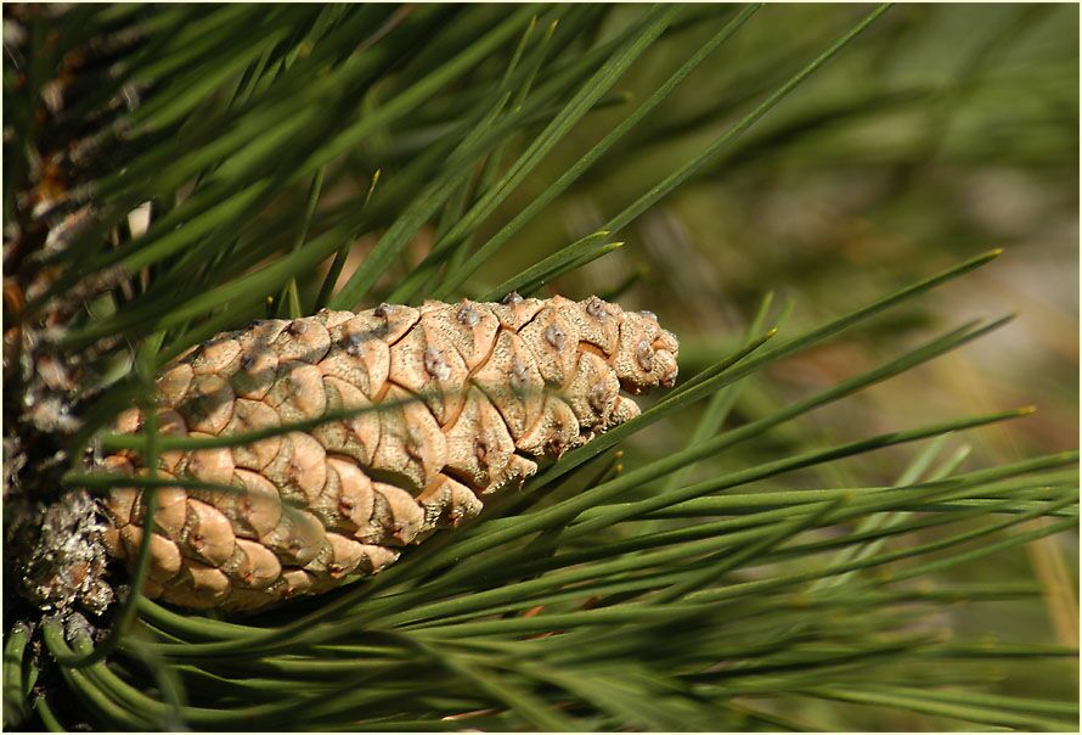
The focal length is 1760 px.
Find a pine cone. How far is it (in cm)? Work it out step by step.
Location: (371, 455)
Opposite edges: (108, 533), (658, 329)
Apparent size = sqrt((658 - 108)^2 + (533 - 329)^2) = 587 px
True size ≈ 6.8 cm
Depth = focal length * true size / apparent size = 1760 * 6.8 / 587 = 20.4 cm
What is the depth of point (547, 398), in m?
0.211
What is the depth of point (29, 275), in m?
0.193
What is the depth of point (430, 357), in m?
0.205
